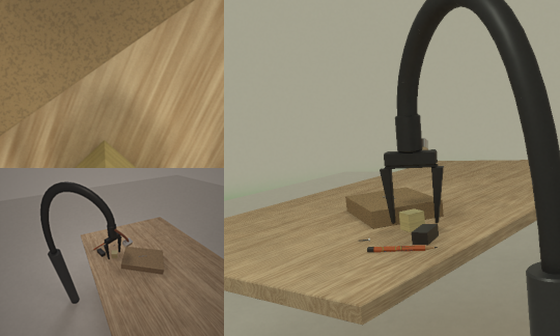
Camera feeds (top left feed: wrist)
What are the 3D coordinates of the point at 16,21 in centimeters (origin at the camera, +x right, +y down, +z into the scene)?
(-3.2, -2.1, 11.9)

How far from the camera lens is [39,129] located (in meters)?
0.175

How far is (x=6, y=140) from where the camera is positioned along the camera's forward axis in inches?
6.94

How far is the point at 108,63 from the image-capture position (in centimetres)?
16.6

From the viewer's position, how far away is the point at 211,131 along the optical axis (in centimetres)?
17.9

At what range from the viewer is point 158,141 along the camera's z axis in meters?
0.180

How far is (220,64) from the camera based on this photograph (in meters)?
0.169

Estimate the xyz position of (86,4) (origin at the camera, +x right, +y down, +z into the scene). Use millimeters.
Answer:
(-8, -26, 118)

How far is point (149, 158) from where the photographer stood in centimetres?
18.2

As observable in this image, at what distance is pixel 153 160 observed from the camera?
0.183m

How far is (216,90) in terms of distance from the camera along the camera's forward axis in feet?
0.567

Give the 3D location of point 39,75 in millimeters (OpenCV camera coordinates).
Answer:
(-26, -3, 125)
